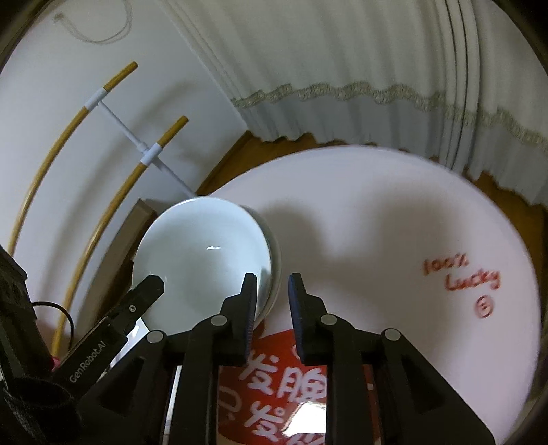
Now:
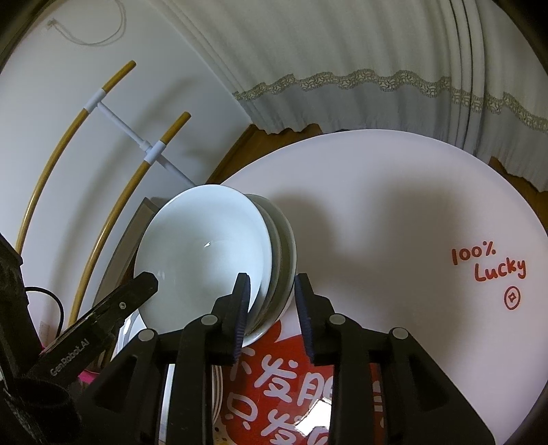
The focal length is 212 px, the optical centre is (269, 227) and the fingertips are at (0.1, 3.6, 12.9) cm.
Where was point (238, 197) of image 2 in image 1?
[236, 209]
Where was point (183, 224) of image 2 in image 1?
[181, 231]
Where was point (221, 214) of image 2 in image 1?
[219, 224]
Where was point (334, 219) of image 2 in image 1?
[322, 231]
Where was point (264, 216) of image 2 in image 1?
[261, 227]
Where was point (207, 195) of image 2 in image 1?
[206, 207]
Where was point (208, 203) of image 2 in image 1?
[206, 213]
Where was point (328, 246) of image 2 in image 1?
[315, 256]
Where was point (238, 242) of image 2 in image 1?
[234, 250]
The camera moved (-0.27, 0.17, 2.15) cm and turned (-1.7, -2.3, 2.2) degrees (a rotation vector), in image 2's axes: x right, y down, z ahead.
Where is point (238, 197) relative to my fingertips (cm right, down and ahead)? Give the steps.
Match in image 1: (236, 209)
Lens distortion: small
Corrected for the turn = (236, 209) rotated by (1.7, 2.3, -2.2) degrees = (244, 204)
Disparity in y = 204 - 197 = 7 px, too small to triangulate
Depth ≈ 13.3 cm
Right of the camera = (x - centre x) · depth / focal length = (238 - 269) · 13.3 / 212 = -1.9 cm
Down from the camera = (y - centre y) · depth / focal length = (197 - 227) · 13.3 / 212 = -1.9 cm
Offset = (right, down, depth) - fingertips = (-1.9, -1.9, 13.3) - (0.1, 3.6, 12.9) = (-2.0, -5.5, 0.4) cm
Would the fingertips close on that exact spot? no
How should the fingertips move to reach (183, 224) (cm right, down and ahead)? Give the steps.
Match in image 1: (181, 231)
Lens distortion: small
Corrected for the turn = (181, 231) rotated by (1.7, 2.3, -2.2) degrees = (191, 228)
Disparity in x = 191 - 183 = 8 px, too small to triangulate
Depth ≈ 16.0 cm
Right of the camera ≈ -6.9 cm
Down from the camera ≈ -0.2 cm
Offset = (right, down, depth) - fingertips = (-6.9, -0.2, 16.0) - (0.1, 3.6, 12.9) = (-7.0, -3.8, 3.1) cm
Would the fingertips close on that exact spot? no
